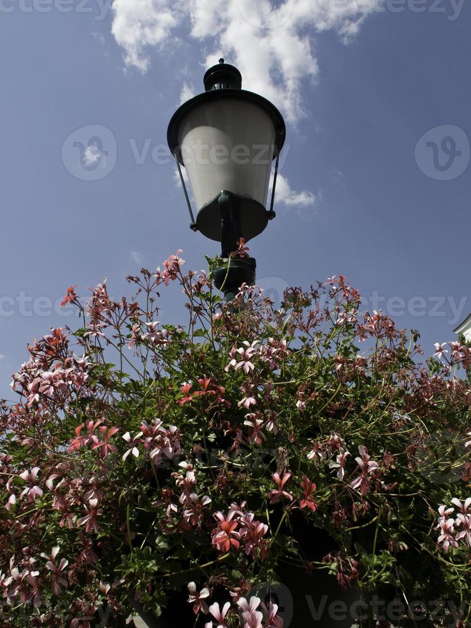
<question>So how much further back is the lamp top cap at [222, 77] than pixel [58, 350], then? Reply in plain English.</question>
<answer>The depth of the lamp top cap at [222, 77] exceeds that of pixel [58, 350] by 0.94 m.</answer>
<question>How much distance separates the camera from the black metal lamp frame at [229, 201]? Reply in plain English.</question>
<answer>The black metal lamp frame at [229, 201] sits 2.19 m from the camera.</answer>
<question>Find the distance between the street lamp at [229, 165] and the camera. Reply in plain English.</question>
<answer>The street lamp at [229, 165] is at a depth of 2.25 m.</answer>
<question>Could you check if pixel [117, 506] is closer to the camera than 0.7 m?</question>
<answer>no</answer>
